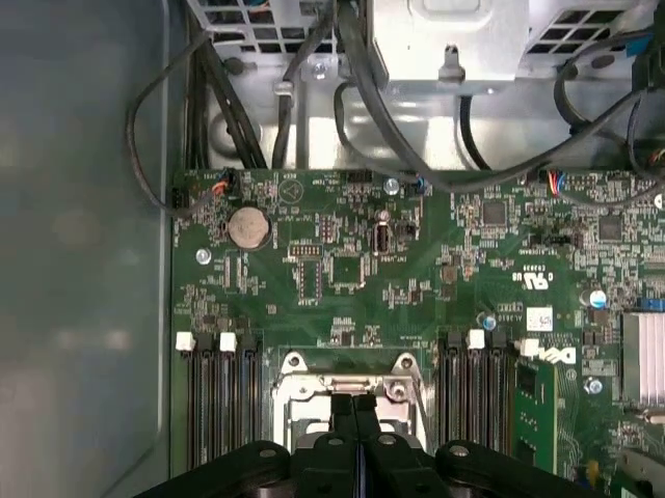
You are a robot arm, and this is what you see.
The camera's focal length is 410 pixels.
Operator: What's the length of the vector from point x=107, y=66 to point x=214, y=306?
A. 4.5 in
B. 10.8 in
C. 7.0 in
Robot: A.
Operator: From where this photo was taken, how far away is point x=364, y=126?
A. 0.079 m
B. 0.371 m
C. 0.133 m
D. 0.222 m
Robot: D.
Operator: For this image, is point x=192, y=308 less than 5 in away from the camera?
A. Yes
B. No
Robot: B.
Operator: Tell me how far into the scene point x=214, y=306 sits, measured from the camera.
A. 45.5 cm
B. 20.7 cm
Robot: B.
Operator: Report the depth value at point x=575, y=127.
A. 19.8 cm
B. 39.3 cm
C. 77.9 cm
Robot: A.
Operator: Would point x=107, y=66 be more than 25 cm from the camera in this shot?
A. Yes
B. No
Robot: B.
